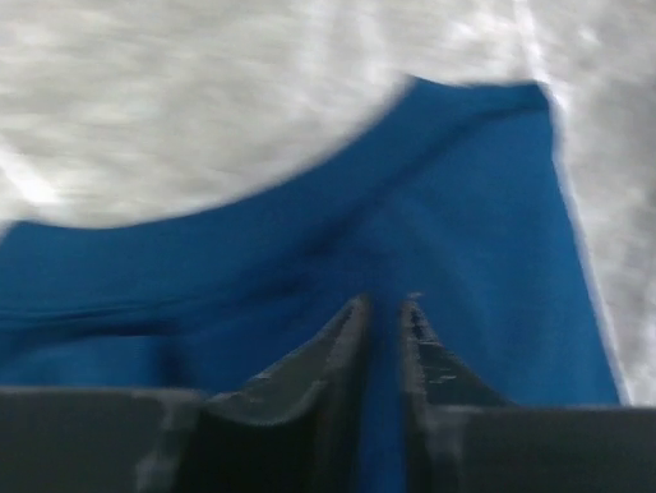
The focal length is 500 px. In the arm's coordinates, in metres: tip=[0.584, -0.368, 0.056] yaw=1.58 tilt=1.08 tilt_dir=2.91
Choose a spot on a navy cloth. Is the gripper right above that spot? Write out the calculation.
Navy cloth: at (439, 208)
Spot straight below the gripper: (352, 312)
Gap right in the picture ~ 0.028 m
Gap up in the picture ~ 0.038 m
Picture right, in the arm's axes = (cos(yaw), sin(yaw)) = (cos(1.58), sin(1.58)) = (-0.009, 1.000)
Picture up, in the arm's axes = (-sin(yaw), cos(yaw)) = (-1.000, -0.009)
Move = gap right * picture right + gap up * picture up = 0.028 * (-0.009, 1.000) + 0.038 * (-1.000, -0.009) = (-0.038, 0.028) m
Target = tip + move = (0.584, -0.368) + (-0.038, 0.028) = (0.546, -0.340) m
Length of the move = sqrt((-0.038)**2 + 0.028**2) = 0.047 m
Lined up (within 0.02 m)? 0.047 >= 0.02, so no
